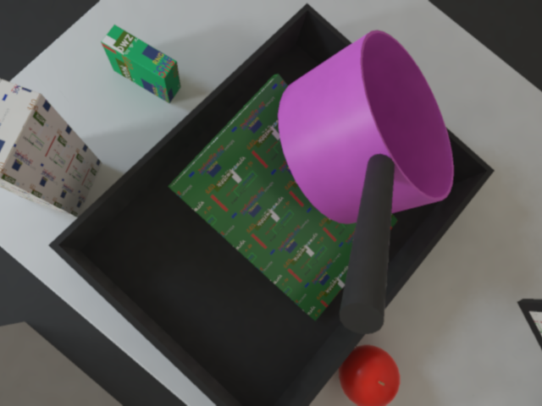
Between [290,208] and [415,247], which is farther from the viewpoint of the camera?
[415,247]

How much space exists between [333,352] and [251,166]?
8.65 inches

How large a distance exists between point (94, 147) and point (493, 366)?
56.7 cm

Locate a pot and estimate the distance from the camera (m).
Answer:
(352, 141), 0.352 m

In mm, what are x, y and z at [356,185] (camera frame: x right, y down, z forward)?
(75, -15, 373)

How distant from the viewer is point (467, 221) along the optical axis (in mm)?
569

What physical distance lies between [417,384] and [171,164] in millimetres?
404

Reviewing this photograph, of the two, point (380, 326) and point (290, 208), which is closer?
point (380, 326)

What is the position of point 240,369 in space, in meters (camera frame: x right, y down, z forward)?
(-0.036, 0.193, 0.491)

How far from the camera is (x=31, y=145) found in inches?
13.45

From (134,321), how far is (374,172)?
273 mm

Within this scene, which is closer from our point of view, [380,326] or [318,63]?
[380,326]

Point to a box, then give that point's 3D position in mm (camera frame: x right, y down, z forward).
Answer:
(141, 63), at (-146, -157, 477)

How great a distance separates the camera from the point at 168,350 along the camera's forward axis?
41.7cm

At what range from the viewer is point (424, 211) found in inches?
22.07

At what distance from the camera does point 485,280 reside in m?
0.557

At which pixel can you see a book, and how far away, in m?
(268, 205), 0.453 m

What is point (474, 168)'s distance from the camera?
20.35 inches

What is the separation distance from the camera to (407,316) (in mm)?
534

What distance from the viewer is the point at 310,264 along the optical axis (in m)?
0.487
